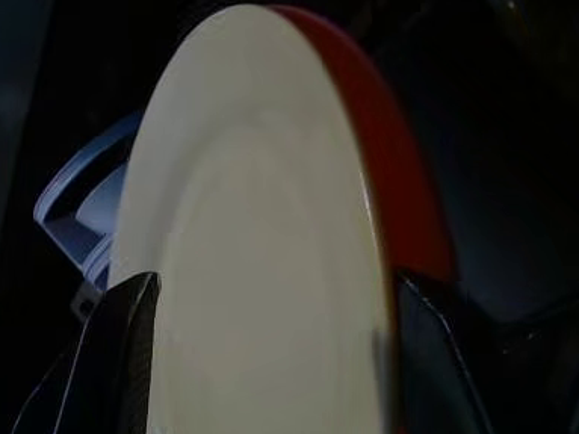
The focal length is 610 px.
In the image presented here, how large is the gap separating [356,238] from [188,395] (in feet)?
0.415

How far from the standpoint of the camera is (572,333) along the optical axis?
1.605 feet

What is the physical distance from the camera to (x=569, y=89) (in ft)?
1.461

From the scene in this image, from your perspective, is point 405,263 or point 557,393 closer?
point 405,263

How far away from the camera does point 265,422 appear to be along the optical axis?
17.4 cm

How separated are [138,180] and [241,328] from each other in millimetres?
99

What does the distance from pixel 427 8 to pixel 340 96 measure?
1.373ft

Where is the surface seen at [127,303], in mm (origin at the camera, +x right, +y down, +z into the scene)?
(-24, 13, 91)

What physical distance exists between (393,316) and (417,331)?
0.011 m

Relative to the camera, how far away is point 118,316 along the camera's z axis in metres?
0.085

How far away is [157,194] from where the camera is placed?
9.90 inches

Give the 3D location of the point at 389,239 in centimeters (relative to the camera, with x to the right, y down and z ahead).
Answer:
(1.8, 0.4, 11.3)

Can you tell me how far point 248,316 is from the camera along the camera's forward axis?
0.190 metres

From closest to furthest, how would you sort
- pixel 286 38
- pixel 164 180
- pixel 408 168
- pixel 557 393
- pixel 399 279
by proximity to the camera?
pixel 399 279 < pixel 408 168 < pixel 286 38 < pixel 164 180 < pixel 557 393

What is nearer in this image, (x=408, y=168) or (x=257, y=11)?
(x=408, y=168)

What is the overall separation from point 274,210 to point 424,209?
6.6 cm

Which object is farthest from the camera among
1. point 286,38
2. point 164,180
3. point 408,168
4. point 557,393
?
point 557,393

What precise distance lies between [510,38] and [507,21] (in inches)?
0.47

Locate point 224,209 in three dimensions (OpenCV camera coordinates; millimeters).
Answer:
(-23, -3, 210)

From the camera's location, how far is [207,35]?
199 mm

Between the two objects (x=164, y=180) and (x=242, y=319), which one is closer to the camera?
(x=242, y=319)

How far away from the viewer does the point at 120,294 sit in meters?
0.094

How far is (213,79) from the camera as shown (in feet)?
0.662
